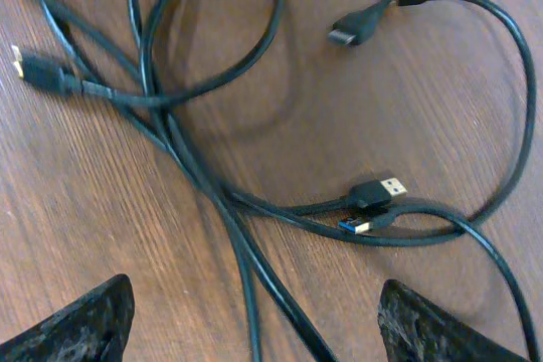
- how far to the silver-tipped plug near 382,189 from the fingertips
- Roughly 4.7 inches.
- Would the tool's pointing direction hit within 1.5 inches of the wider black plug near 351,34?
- no
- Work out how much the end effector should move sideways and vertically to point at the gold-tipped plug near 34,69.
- That's 4.0 inches to the left and 2.2 inches up.
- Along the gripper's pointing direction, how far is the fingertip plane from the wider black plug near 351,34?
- The wider black plug near 351,34 is 6.0 inches ahead.
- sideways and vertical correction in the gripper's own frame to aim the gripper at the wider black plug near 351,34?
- The in-plane displacement from the gripper axis to the wider black plug near 351,34 amounts to 2.3 inches to the right and 2.7 inches up.
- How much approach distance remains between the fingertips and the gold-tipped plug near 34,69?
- 3.2 inches more.
